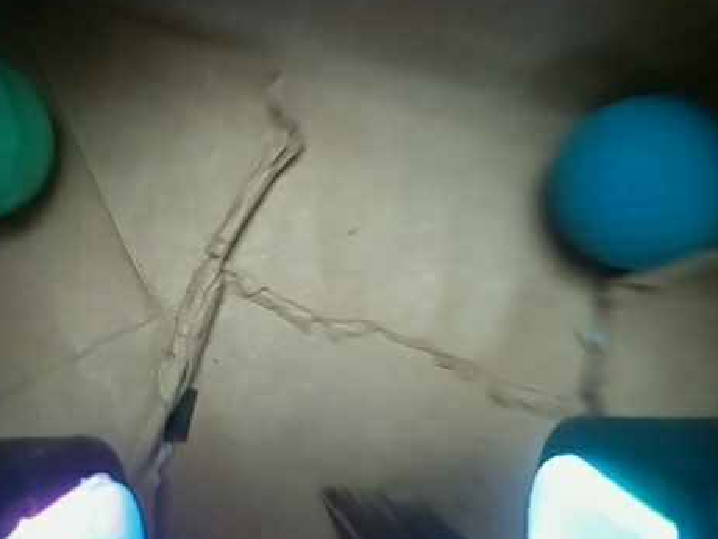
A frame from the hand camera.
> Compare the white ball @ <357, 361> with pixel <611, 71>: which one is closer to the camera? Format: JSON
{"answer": null}
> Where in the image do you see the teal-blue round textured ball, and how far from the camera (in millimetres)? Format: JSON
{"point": [648, 185], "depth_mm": 115}
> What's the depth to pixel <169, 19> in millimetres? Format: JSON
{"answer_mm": 139}
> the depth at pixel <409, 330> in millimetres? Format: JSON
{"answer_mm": 135}
